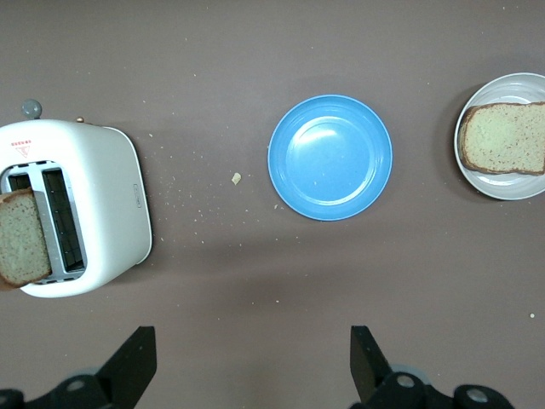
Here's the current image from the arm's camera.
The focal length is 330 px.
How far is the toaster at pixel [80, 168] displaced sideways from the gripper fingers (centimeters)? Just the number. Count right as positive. -22.5
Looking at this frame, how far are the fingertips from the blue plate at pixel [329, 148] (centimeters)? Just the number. 41.9
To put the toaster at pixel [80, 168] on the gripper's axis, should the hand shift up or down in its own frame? up
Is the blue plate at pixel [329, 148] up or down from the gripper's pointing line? up
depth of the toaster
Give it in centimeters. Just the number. 39.5
